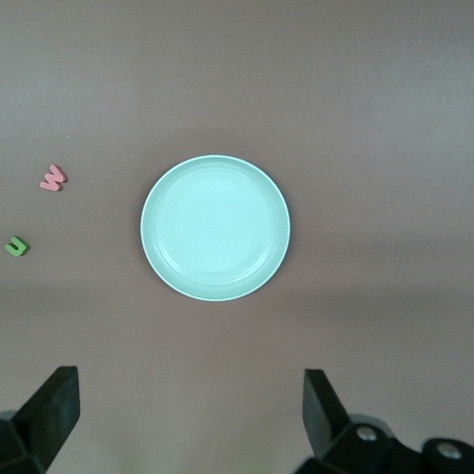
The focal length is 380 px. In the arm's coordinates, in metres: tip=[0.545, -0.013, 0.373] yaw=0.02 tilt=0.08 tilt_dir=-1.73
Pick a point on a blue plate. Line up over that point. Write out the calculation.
Blue plate: pixel (215, 216)
Spot straight below the gripper: (212, 230)
Offset right in the picture ≈ 0.004 m
Offset up in the picture ≈ 0.019 m
Picture right, in the arm's axes = (cos(yaw), sin(yaw)) = (cos(0.02), sin(0.02)) = (1.000, 0.020)
Picture up, in the arm's axes = (-sin(yaw), cos(yaw)) = (-0.020, 1.000)
Move = offset right * picture right + offset up * picture up = 0.004 * (1.000, 0.020) + 0.019 * (-0.020, 1.000) = (0.004, 0.019) m
New position = tip + move = (0.545, -0.013) + (0.004, 0.019) = (0.549, 0.006) m
Distance to move = sqrt(0.004^2 + 0.019^2) = 0.019 m
Lined up already (within 0.02 m)? 0.019 < 0.02, so yes
